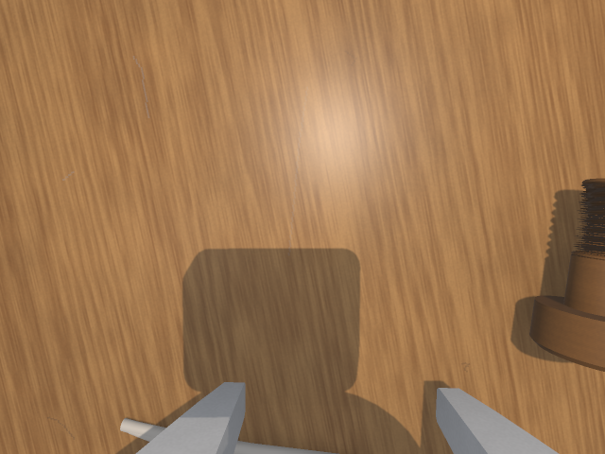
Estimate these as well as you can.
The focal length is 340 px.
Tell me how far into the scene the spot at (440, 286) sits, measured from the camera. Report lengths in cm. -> 11.7 centimetres
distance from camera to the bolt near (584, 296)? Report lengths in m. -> 0.097 metres
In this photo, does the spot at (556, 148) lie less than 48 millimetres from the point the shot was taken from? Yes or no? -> no
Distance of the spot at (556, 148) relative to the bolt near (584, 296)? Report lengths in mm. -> 49 millimetres
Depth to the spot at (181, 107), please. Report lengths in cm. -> 11.6 centimetres
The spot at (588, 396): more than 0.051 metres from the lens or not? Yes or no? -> yes
